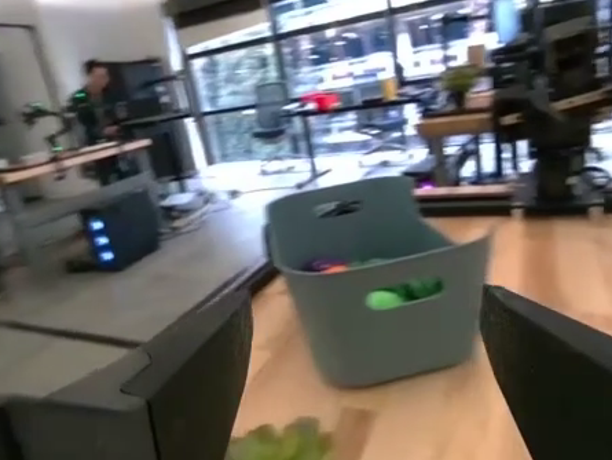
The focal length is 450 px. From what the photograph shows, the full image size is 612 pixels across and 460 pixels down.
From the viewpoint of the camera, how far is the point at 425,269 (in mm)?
334

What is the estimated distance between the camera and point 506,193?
0.769m

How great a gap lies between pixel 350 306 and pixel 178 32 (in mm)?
5816

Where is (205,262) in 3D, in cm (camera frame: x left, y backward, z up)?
(75.0, -337.3, -24.3)

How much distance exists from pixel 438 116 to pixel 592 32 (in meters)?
1.702

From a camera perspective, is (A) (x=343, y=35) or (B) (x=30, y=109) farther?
(A) (x=343, y=35)

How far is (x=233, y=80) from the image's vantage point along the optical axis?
5.242 meters

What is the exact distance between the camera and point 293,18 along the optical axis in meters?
4.776

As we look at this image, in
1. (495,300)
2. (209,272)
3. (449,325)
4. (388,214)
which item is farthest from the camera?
(209,272)

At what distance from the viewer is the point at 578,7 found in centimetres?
51.2

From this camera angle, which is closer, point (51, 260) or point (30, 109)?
point (51, 260)

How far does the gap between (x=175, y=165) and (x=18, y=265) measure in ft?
5.617

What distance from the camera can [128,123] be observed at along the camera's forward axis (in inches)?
160.52

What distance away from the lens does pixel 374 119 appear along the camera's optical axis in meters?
4.720

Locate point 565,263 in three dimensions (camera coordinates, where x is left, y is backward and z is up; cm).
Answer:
(-31.4, -52.3, -4.1)

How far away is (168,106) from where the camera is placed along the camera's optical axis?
4665 mm

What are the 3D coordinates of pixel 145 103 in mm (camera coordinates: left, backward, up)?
(1570, -4402, 1230)

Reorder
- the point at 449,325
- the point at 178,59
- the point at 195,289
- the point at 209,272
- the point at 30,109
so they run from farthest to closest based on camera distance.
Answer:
the point at 178,59
the point at 30,109
the point at 209,272
the point at 195,289
the point at 449,325

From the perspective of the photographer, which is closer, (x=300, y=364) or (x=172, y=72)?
(x=300, y=364)

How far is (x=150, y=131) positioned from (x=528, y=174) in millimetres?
4154

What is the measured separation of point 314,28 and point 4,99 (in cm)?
298.2

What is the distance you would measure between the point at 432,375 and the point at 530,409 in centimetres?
31.8

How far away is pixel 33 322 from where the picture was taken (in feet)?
9.277
